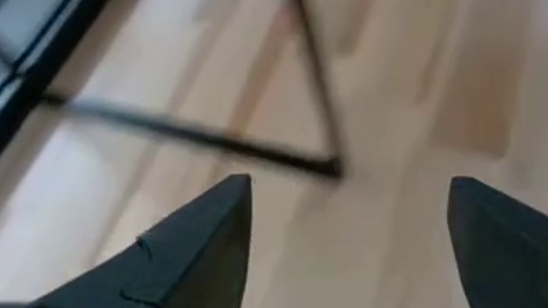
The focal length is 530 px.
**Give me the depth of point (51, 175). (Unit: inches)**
I'd estimate 12.1in.

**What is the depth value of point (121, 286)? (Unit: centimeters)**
It's about 6.4cm away.

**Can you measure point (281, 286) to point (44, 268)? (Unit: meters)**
Best guess: 0.123m.

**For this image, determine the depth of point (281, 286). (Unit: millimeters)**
I'd estimate 247mm.

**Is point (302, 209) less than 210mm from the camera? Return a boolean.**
false

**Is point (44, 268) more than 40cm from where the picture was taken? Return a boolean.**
false

